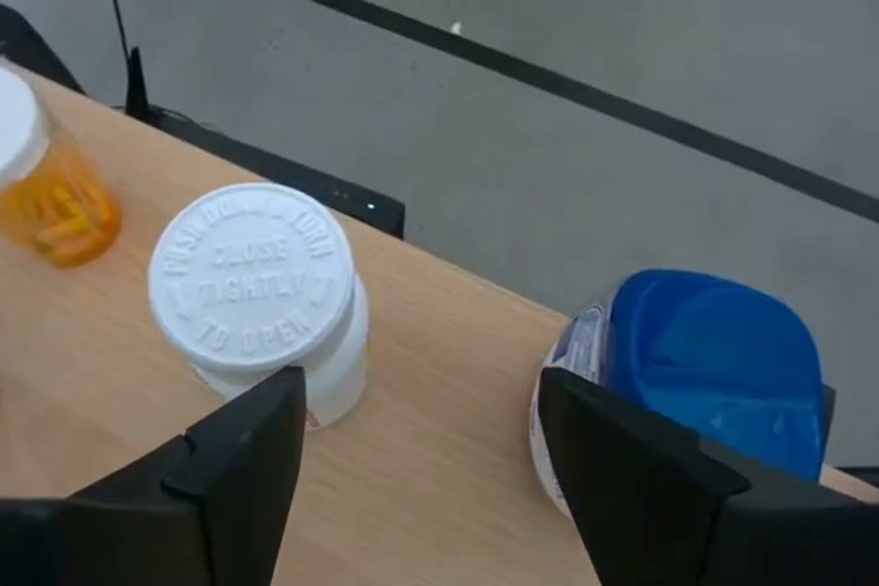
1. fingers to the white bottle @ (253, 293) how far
approximately 4.1 centimetres
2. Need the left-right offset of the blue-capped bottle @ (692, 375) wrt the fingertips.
right 5.6 centimetres
